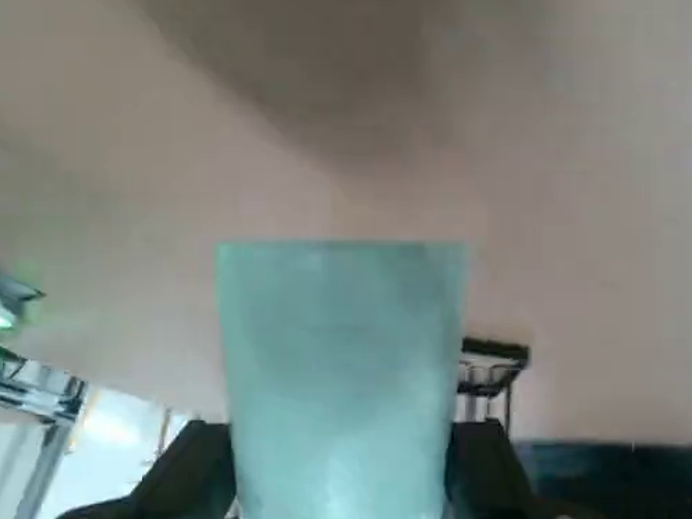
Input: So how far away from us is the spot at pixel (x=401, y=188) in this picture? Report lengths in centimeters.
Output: The depth is 28.5 cm.
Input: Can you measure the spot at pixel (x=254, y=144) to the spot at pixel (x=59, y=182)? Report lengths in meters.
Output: They're about 0.146 m apart.
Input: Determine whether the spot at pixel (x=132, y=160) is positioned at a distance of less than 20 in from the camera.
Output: Yes.
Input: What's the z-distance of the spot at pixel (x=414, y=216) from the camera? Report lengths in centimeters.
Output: Looks like 30.6 cm.
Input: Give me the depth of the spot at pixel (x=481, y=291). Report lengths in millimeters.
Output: It's about 375 mm away.
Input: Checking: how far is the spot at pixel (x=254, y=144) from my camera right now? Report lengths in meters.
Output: Looks like 0.273 m.
